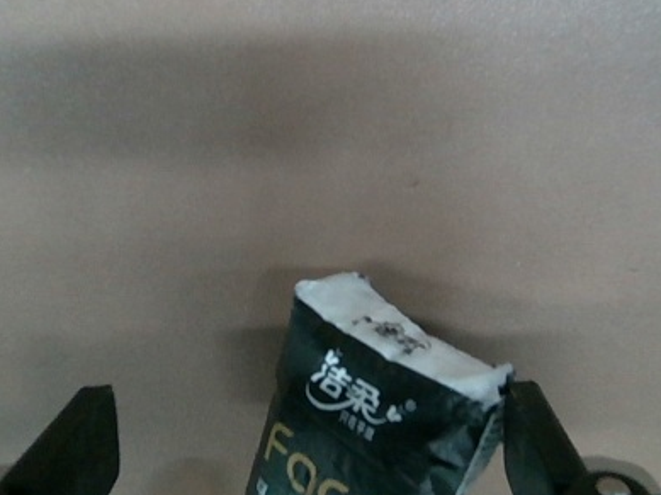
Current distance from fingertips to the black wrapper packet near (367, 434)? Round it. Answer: 3 cm away.
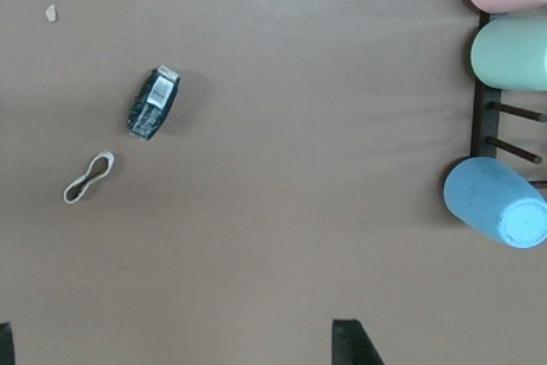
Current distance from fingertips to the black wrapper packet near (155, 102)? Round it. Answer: 41 cm away.
